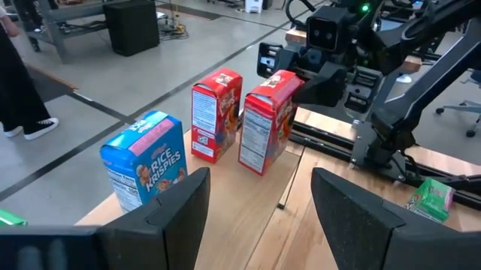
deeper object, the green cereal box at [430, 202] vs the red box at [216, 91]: the green cereal box
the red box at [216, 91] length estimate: 13 cm
